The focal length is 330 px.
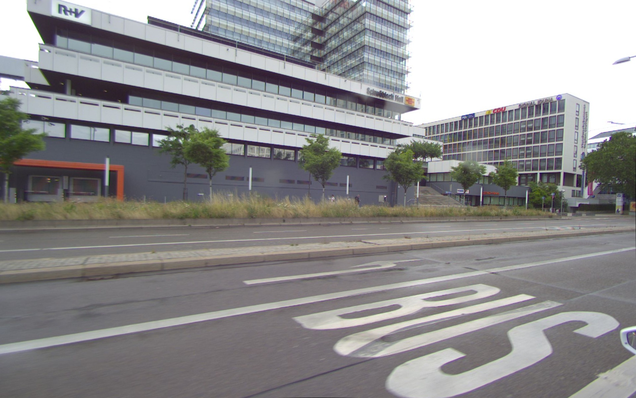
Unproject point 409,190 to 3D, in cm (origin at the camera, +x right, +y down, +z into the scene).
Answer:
(1517, -171, 5532)

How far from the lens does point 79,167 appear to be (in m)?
32.4

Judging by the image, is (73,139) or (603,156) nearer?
(73,139)

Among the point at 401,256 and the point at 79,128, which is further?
the point at 79,128

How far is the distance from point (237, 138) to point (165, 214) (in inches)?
946

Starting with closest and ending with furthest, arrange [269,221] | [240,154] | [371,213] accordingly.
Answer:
[269,221] < [371,213] < [240,154]

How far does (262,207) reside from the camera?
20836mm

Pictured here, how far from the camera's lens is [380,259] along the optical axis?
8.15m

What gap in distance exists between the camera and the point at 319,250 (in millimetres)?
8630

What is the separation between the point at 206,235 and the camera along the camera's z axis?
12859 mm

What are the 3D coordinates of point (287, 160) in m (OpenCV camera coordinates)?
(-4.57, -5.32, 44.53)

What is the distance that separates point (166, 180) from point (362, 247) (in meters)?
33.3

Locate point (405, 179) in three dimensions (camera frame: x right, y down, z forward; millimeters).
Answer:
(7971, -1944, 30490)

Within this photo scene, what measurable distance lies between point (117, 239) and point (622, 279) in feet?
45.5

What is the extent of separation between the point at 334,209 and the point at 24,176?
2952 cm

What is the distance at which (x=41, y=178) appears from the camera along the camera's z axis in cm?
3130

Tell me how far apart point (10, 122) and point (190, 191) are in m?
22.6

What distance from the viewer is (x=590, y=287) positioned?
6000mm

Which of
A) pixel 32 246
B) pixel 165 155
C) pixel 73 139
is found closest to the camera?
pixel 32 246

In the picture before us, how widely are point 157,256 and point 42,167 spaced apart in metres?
33.7

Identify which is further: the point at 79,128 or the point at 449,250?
the point at 79,128

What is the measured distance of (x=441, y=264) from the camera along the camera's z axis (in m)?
7.91

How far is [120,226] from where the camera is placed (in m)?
15.8
